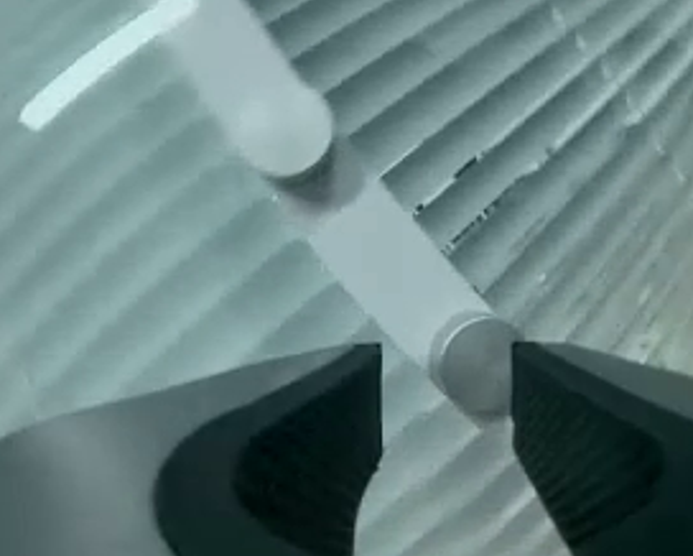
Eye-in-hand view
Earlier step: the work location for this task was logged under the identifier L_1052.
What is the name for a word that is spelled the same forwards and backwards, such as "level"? Such a word is called a palindrome.
Judging from the image, how far is the small round knob seen at (467, 358) from the spot at pixel (480, 70)? Tell me briefly. Close to 132 mm.
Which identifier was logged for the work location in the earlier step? The work location was logged under the identifier L_1052.
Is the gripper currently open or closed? It is open
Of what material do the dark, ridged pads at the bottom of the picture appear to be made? Rubber or soft plastic
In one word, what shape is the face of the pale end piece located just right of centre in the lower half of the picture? Circle
